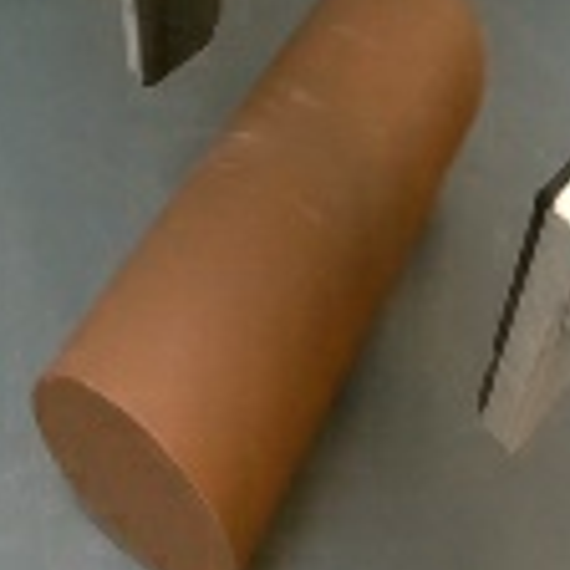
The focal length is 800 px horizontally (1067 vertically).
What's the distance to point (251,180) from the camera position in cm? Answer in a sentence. The camera is separated from point (251,180) by 13.4 cm.
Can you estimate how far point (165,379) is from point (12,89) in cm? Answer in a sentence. Point (12,89) and point (165,379) are 12.0 cm apart.
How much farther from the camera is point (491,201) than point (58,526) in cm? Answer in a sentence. Subtracting the depth of point (58,526) from that of point (491,201) gives 4.3 cm.
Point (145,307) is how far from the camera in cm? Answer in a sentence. As far as I can tell, point (145,307) is 12.2 cm from the camera.
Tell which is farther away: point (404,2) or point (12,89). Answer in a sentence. In terms of distance to the camera, between point (404,2) and point (12,89) the larger belongs to point (12,89).
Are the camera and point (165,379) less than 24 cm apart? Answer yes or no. Yes
